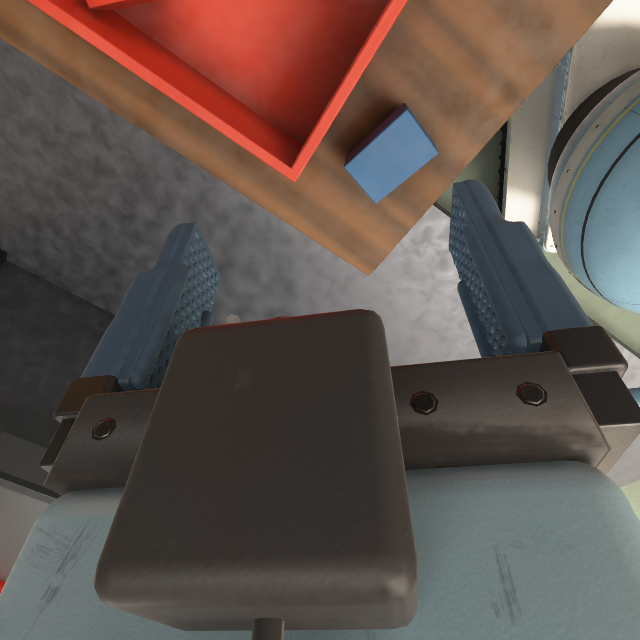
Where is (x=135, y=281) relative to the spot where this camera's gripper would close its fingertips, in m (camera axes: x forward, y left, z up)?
(-0.027, 0.062, -0.021)

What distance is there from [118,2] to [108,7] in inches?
0.95

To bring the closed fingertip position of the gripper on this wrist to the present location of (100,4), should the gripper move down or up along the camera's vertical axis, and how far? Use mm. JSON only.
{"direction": "up", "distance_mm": 251}

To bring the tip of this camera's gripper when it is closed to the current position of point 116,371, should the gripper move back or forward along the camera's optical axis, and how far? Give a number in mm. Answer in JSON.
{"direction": "back", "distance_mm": 54}

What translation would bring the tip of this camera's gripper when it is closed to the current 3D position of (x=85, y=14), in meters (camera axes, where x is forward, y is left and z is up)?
(0.198, 0.212, 0.240)

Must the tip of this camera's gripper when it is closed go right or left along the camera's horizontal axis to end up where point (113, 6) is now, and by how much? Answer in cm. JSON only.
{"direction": "left", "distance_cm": 19.6}

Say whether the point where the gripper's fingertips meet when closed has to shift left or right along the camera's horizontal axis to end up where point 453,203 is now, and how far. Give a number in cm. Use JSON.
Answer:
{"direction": "right", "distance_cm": 4.6}

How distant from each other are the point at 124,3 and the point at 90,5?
0.096 feet

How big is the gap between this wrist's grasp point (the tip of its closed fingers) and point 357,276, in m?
1.355

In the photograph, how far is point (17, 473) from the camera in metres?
1.107

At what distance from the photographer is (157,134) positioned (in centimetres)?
50.1

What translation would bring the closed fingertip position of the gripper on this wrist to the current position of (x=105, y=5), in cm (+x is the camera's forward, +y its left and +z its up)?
(20.2, 19.6, 25.1)

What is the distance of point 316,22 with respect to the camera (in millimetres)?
387

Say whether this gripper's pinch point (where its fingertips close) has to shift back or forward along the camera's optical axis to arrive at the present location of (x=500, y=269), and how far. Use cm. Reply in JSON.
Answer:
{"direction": "back", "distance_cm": 5.1}

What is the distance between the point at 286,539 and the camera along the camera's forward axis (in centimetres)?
3.7

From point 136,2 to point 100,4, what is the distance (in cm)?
3.5

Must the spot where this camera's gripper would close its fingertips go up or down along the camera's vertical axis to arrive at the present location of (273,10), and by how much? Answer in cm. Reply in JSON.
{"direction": "up", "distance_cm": 26.9}

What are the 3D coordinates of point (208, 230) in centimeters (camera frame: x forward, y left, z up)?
(144.5, 40.9, 32.9)

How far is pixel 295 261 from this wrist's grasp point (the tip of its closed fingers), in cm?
134.7

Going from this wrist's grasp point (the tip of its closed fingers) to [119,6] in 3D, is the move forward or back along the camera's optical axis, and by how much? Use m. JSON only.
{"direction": "forward", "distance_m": 0.222}
